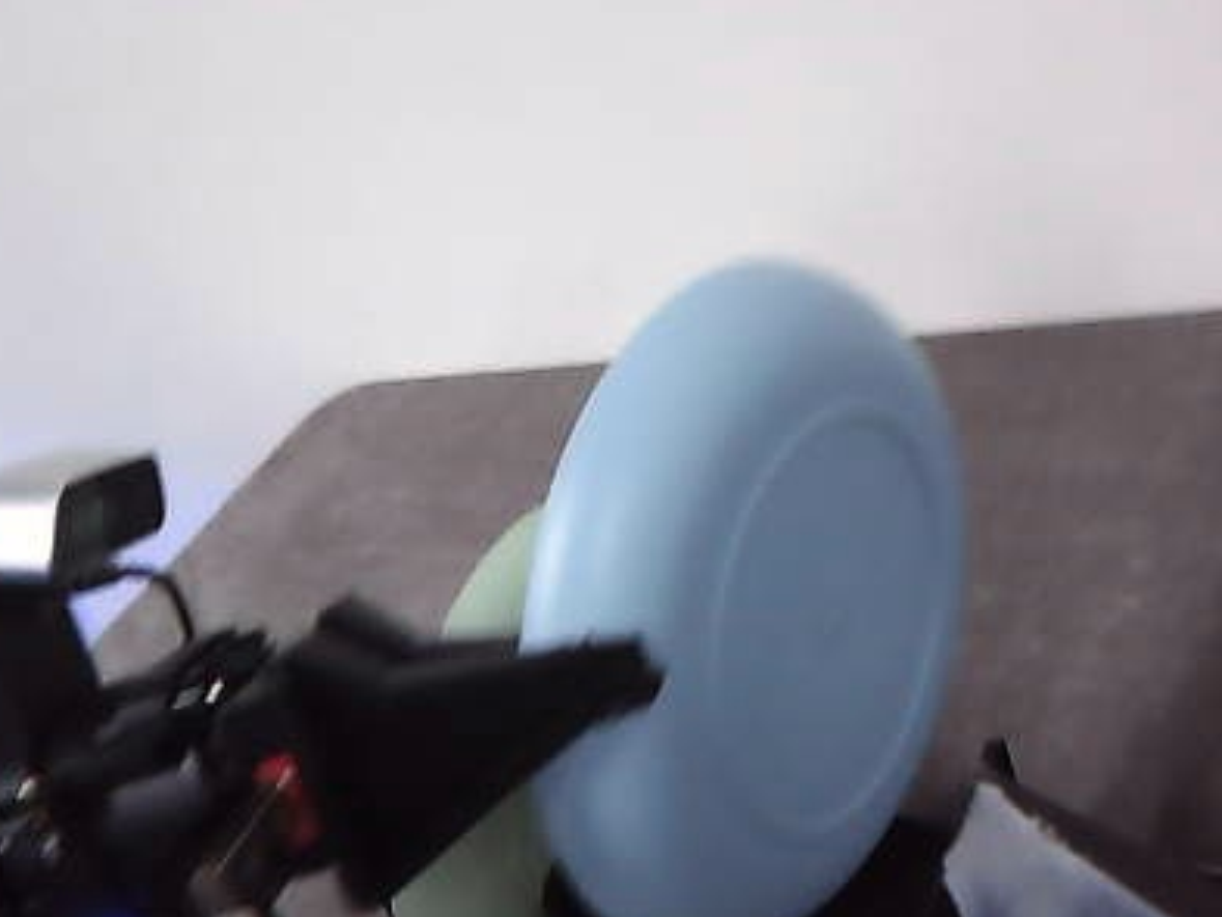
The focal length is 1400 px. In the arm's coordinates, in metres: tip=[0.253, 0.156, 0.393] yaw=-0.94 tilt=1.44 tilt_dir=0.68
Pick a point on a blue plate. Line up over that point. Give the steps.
Blue plate: pixel (757, 486)
Spot straight below the gripper: below the image
Offset right in the image ≈ 0.039 m
Offset up in the image ≈ 0.209 m
Image right, in the arm's axes = (cos(yaw), sin(yaw)) = (cos(-0.94), sin(-0.94)) = (0.590, -0.808)
Image up, in the arm's axes = (-sin(yaw), cos(yaw)) = (0.808, 0.590)
Move = offset right · image right + offset up · image up = 0.039 · (0.590, -0.808) + 0.209 · (0.808, 0.590) = (0.192, 0.092) m
New position = tip + move = (0.253, 0.156) + (0.192, 0.092) = (0.445, 0.248) m
Length of the move = √(0.192² + 0.092²) = 0.213 m
Lined up to begin with (within 0.02 m)? 0.213 ≥ 0.02, so no
